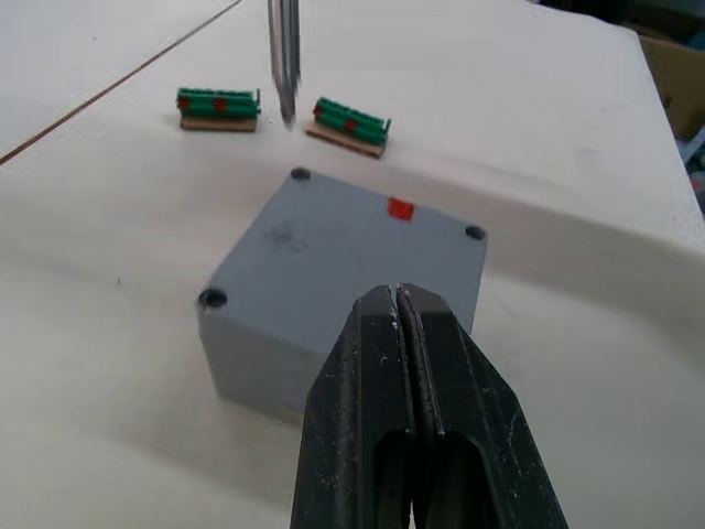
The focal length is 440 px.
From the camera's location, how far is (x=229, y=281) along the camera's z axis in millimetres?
122

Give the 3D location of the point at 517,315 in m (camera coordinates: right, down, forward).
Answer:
(0.076, 0.024, 0.199)

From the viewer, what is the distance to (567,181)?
28.0cm

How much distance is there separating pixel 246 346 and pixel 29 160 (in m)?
0.186

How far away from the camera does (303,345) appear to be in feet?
0.369

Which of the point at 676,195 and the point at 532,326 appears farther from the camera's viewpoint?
the point at 676,195

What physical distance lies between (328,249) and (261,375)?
43 millimetres

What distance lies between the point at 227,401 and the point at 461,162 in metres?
0.201

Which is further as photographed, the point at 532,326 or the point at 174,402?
the point at 532,326

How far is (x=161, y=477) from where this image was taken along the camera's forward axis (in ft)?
0.445

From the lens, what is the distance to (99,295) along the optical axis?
175 mm

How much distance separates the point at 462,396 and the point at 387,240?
8.5cm

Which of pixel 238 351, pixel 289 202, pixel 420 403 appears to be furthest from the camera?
pixel 289 202

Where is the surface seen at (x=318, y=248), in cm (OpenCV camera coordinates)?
(-1.0, -0.4, 13.6)

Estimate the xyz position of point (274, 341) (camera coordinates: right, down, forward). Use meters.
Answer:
(-0.020, 0.021, 0.114)

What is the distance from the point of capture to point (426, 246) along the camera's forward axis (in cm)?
14.4

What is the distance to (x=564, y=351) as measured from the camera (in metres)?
0.190

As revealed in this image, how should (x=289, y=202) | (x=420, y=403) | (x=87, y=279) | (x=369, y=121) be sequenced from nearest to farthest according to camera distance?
(x=420, y=403)
(x=289, y=202)
(x=87, y=279)
(x=369, y=121)

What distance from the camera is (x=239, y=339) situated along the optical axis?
12.0cm

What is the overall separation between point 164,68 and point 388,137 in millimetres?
162

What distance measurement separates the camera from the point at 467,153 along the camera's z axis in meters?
0.283

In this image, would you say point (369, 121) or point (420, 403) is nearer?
point (420, 403)

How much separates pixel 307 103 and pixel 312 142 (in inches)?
1.76
